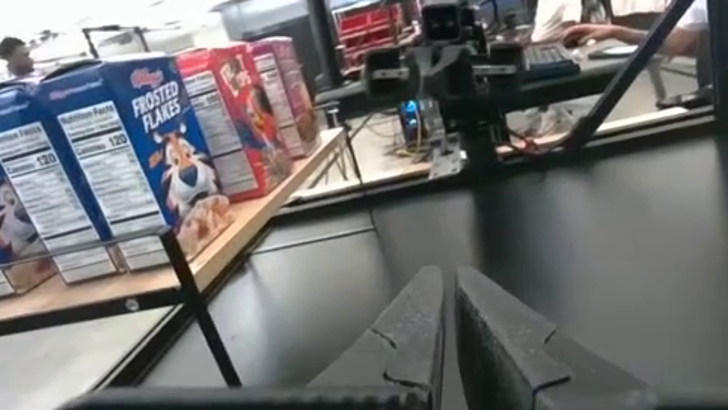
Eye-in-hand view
distance from camera to the spot at pixel column 223, row 14 = 163.9 inches
distance from camera to the spot at pixel column 433, row 70 = 20.4 inches
distance from camera to the spot at pixel column 24, row 91 = 11.2 inches
distance from camera to the spot at pixel column 653, row 33 = 24.8 inches
distance from camera to the spot at pixel column 725, row 220 = 16.2 inches
distance from camera to the spot at pixel column 41, row 294 = 13.1 inches
line length the spot at pixel column 653, row 33 to the spot at pixel column 223, row 14 = 161.2 inches
